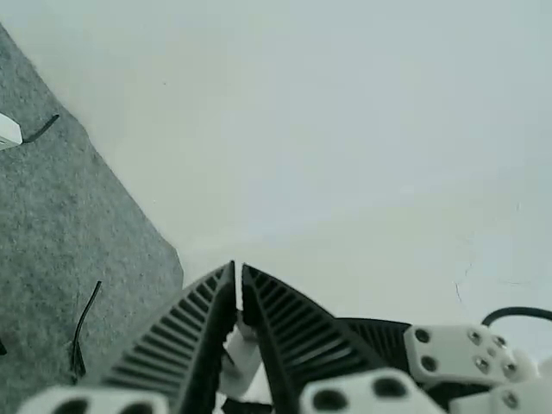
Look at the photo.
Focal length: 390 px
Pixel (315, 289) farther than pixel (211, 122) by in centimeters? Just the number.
16.2
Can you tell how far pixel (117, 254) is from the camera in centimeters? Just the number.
51.5
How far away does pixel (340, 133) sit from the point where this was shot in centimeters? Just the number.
55.0
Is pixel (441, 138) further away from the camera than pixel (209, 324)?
yes
